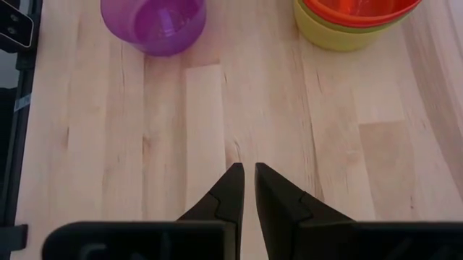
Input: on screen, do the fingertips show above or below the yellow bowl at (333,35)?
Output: below
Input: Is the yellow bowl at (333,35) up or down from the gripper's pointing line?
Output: up
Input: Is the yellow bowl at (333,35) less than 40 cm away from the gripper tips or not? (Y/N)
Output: Y
